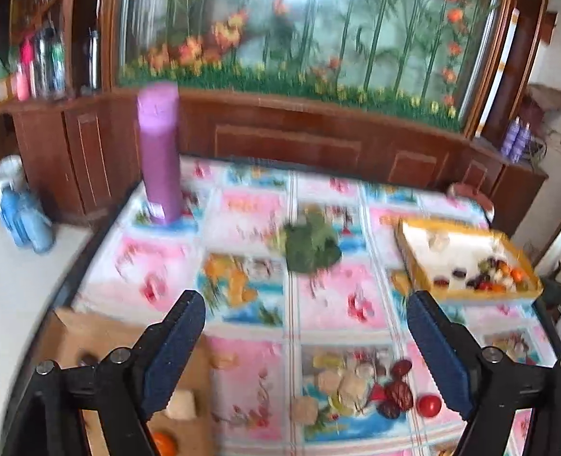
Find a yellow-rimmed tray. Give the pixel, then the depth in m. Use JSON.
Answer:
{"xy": [476, 297], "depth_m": 0.376}

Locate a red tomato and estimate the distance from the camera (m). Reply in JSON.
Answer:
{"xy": [428, 405], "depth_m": 0.263}

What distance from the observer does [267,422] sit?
0.27m

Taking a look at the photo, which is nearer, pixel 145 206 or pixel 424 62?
pixel 145 206

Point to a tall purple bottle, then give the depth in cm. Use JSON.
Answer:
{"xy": [160, 158], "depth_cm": 40.0}

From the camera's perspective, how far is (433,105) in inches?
47.53

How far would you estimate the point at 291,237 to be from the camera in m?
0.42

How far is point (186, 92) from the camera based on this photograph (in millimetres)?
1132

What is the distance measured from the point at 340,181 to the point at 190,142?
906mm

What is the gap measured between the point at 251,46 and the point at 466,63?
1.04m

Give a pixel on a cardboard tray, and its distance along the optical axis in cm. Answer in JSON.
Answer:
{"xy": [68, 333], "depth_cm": 28.9}

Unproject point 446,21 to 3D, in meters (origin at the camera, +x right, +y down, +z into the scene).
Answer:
(0.744, -0.946, 0.947)

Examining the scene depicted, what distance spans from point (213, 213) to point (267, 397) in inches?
12.85

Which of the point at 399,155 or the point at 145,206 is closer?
the point at 145,206

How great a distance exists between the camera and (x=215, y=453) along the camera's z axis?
0.23 meters

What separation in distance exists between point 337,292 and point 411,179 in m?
1.20

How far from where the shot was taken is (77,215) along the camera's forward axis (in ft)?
4.43

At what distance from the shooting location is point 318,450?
0.24 metres

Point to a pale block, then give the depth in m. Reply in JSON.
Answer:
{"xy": [184, 405], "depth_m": 0.240}

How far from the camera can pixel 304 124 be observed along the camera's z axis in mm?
1223

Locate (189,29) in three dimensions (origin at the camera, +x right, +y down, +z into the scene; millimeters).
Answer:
(-413, -836, 1013)

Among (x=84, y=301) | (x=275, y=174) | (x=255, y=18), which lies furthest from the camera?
(x=255, y=18)
